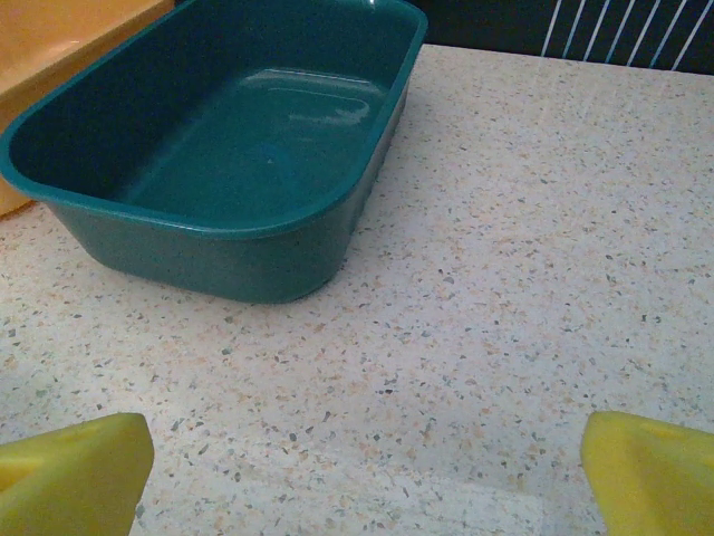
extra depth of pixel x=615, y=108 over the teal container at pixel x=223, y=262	15 cm
